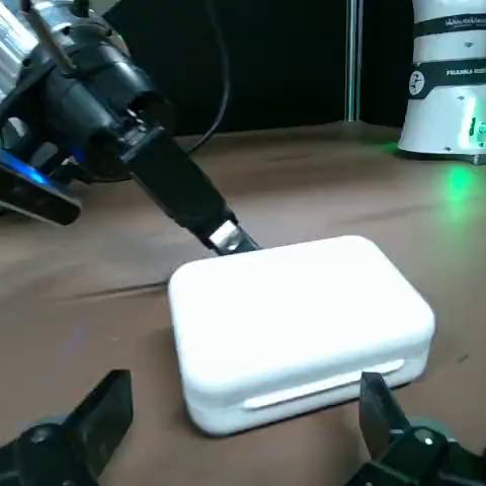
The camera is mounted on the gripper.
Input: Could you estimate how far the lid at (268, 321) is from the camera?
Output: 6 inches
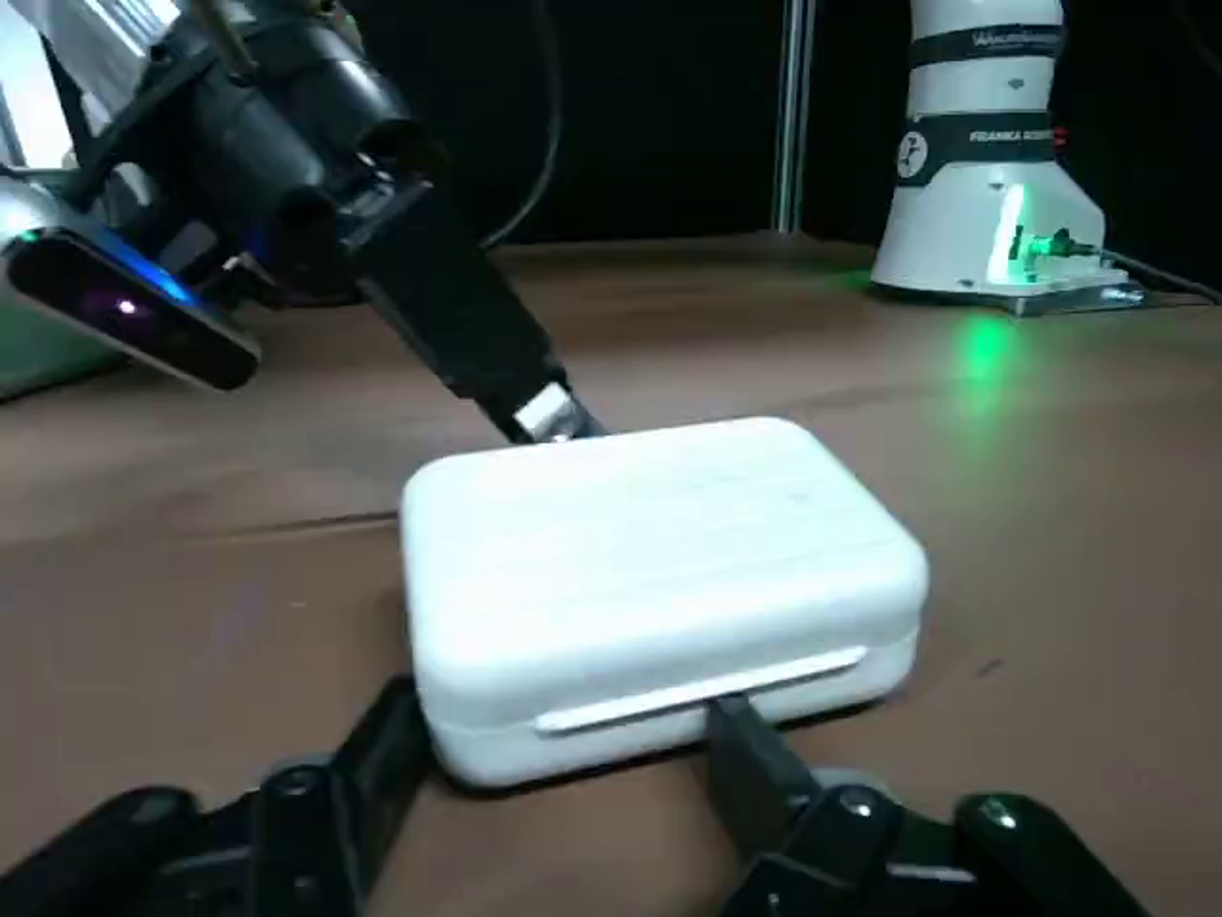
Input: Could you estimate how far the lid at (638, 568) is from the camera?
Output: 6 inches
